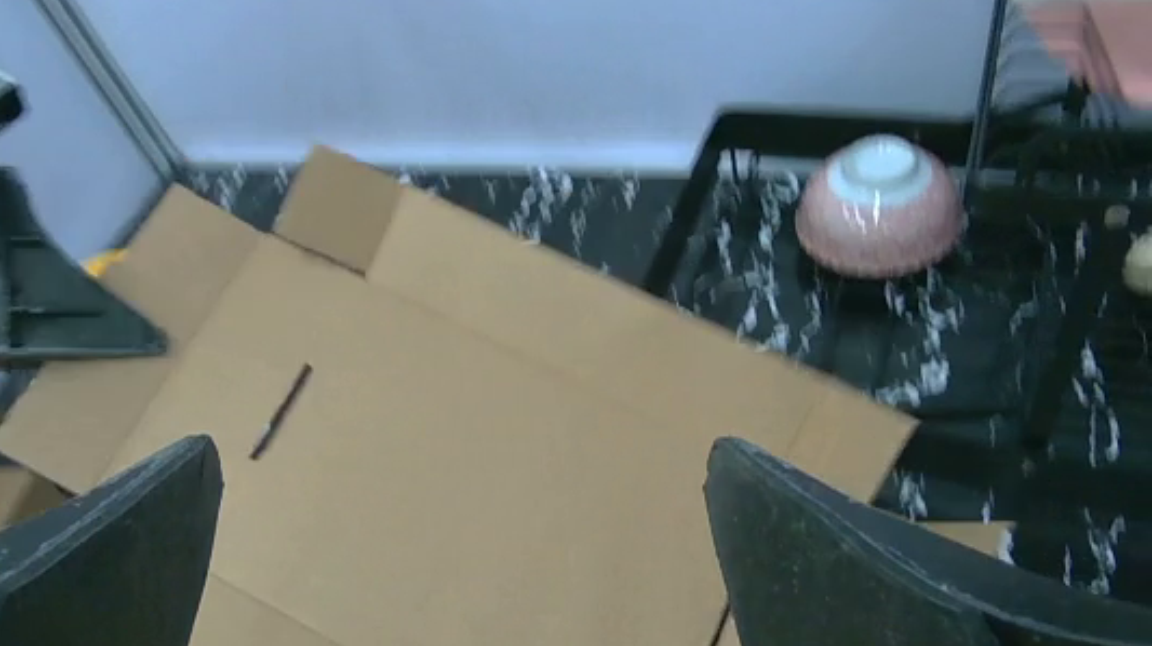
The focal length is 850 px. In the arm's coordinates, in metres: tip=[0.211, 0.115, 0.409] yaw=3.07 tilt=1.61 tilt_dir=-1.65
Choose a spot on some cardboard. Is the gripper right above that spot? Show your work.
Cardboard: pixel (463, 610)
Spot straight below the gripper: below the picture
Error right in the picture ≈ -0.085 m
Error up in the picture ≈ 0.102 m
Picture right, in the arm's axes = (cos(yaw), sin(yaw)) = (cos(3.07), sin(3.07)) = (-0.997, 0.072)
Picture up, in the arm's axes = (-sin(yaw), cos(yaw)) = (-0.072, -0.997)
Move = error right * picture right + error up * picture up = -0.085 * (-0.997, 0.072) + 0.102 * (-0.072, -0.997) = (0.077, -0.108) m
Target = tip + move = (0.211, 0.115) + (0.077, -0.108) = (0.288, 0.007) m
Distance to move = sqrt(0.077^2 + (-0.108)^2) = 0.133 m
Lined up (within 0.02 m)? 0.133 >= 0.02, so no
